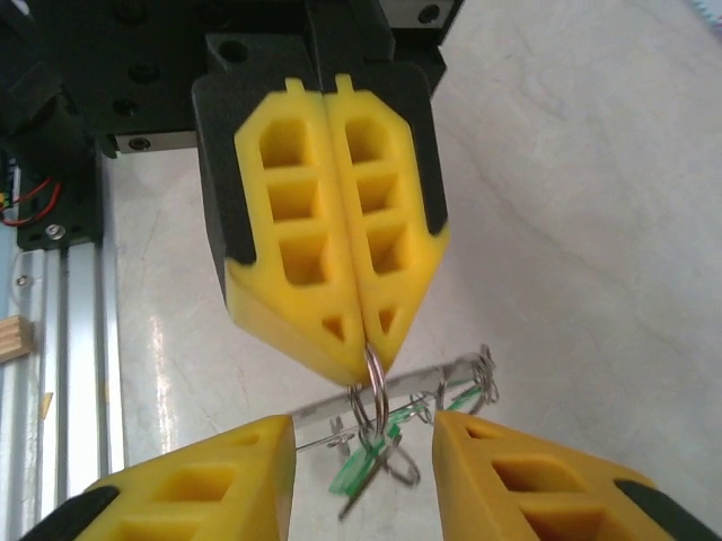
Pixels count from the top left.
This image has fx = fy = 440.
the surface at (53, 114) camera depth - 360 millimetres.
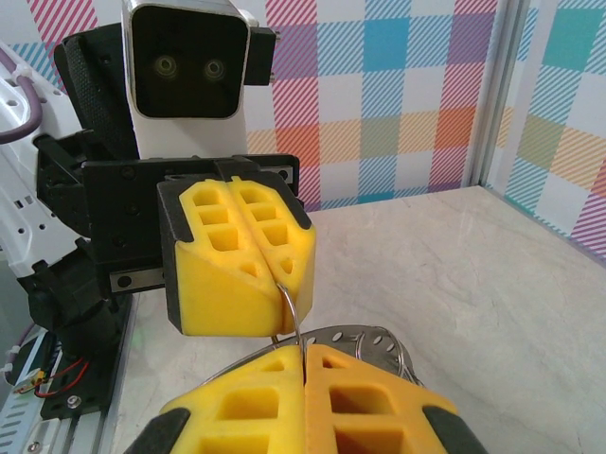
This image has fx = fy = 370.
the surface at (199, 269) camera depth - 111 millimetres.
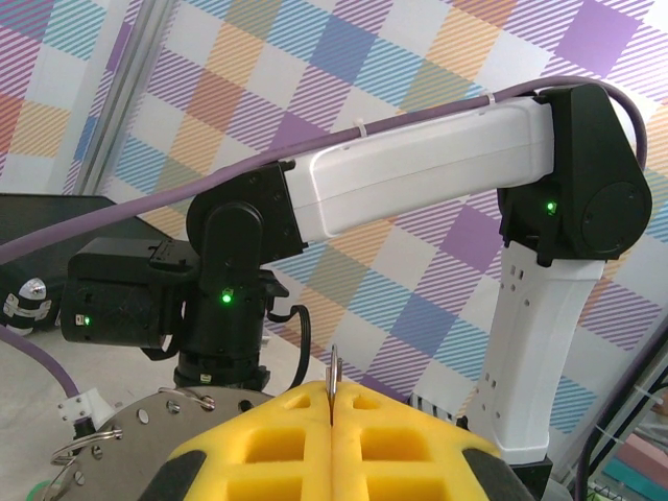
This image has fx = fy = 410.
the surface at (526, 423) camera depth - 352 millimetres.
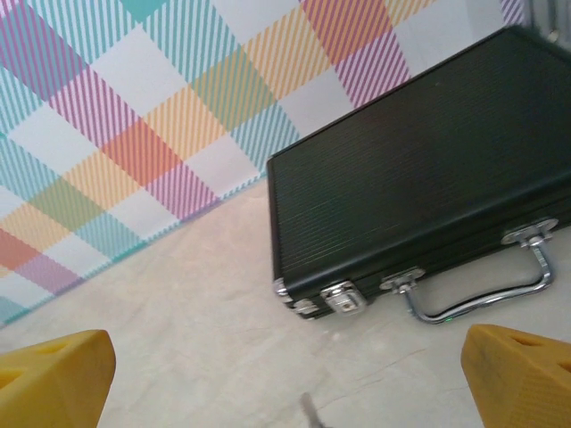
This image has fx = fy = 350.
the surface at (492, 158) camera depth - 259 millimetres.
